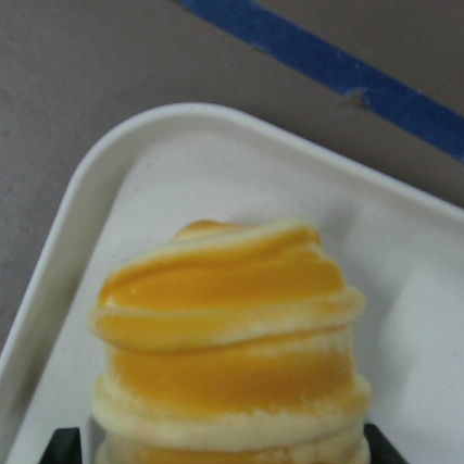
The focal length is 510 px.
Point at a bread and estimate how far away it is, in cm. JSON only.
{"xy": [227, 359], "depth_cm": 10.1}
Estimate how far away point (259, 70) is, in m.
0.134
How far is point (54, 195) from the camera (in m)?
0.144
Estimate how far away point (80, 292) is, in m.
0.144
